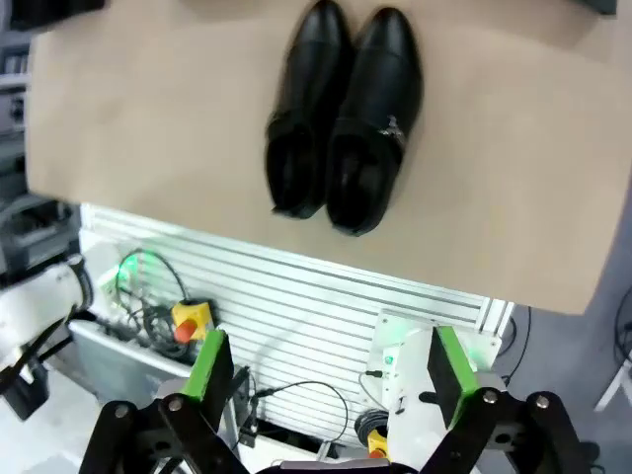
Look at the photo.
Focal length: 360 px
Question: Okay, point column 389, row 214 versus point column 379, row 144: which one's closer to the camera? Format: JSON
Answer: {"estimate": "point column 379, row 144"}

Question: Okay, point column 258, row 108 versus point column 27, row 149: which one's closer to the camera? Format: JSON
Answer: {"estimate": "point column 258, row 108"}

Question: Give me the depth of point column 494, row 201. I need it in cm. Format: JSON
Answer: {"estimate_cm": 40.3}

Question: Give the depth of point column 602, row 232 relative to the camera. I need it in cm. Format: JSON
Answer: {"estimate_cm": 36.3}

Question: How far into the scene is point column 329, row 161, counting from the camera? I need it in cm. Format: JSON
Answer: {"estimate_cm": 36.0}

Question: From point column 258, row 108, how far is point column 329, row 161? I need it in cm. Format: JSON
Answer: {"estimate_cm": 17.1}

